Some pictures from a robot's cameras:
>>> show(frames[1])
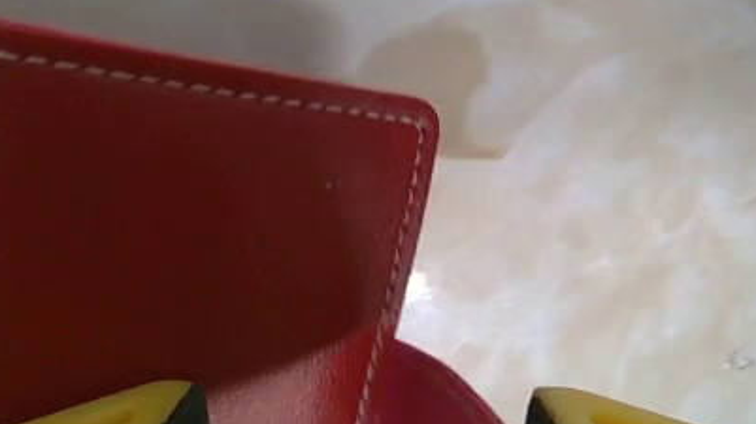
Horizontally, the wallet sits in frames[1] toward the left.
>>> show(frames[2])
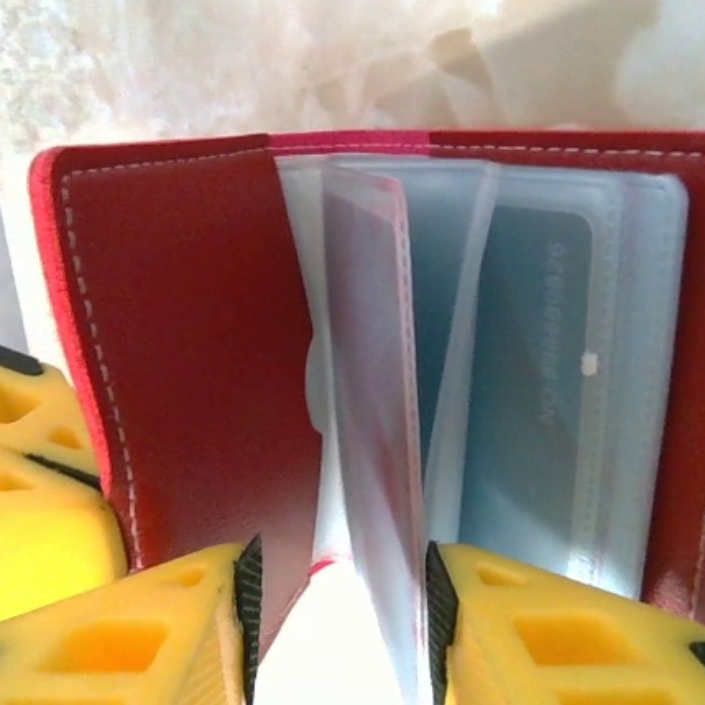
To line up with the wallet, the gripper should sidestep left.
